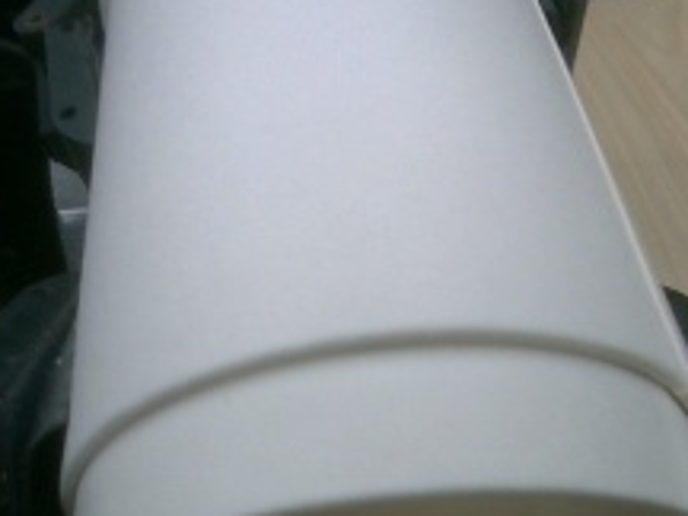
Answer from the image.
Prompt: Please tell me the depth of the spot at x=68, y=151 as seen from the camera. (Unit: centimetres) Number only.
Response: 12.0

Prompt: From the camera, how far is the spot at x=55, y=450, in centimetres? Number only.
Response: 7.0

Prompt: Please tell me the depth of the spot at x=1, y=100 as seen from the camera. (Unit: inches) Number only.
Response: 13.6

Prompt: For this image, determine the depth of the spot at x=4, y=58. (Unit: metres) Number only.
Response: 0.325

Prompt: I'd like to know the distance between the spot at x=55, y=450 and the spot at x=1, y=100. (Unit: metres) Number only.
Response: 0.330

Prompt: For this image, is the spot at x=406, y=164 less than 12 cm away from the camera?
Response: yep

